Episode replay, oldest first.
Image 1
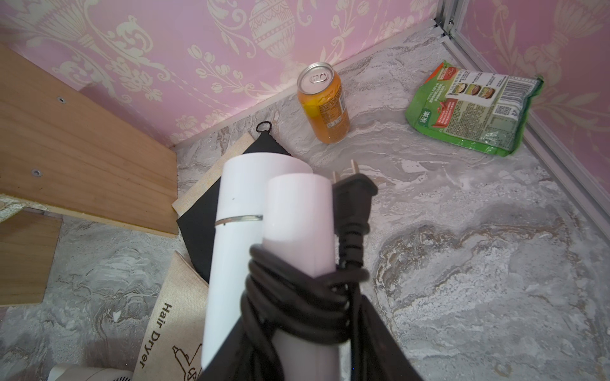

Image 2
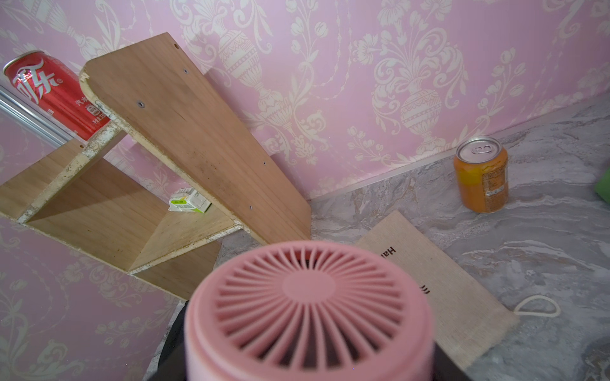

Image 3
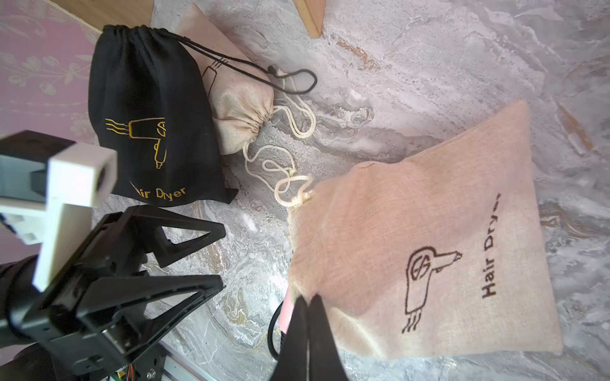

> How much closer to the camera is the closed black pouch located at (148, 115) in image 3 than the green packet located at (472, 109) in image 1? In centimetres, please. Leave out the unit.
4.6
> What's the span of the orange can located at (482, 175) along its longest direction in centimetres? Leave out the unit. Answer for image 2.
11.9
